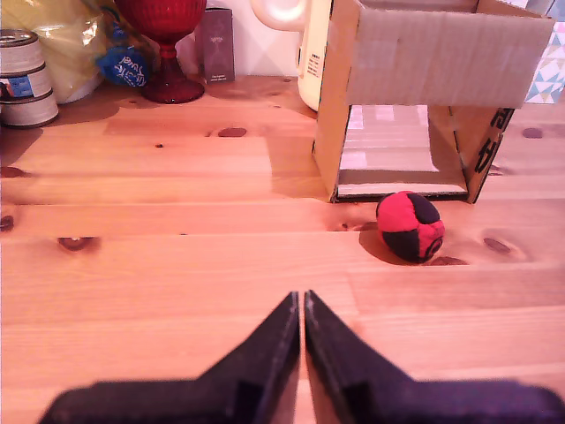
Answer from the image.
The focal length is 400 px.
- Let me know the depth of the wooden table at [177, 265]. (in mm) Reply in plain English.
- The wooden table at [177, 265] appears at a camera distance of 320 mm.
- distance from camera to the footbag at [410, 225] (mm)? Reply in plain English.
- The distance between the lens and the footbag at [410, 225] is 320 mm.
- Compute the depth of the cardboard dice tower at [423, 87] in camera coordinates. (in mm) Reply in plain English.
- The camera's distance to the cardboard dice tower at [423, 87] comes out to 330 mm.
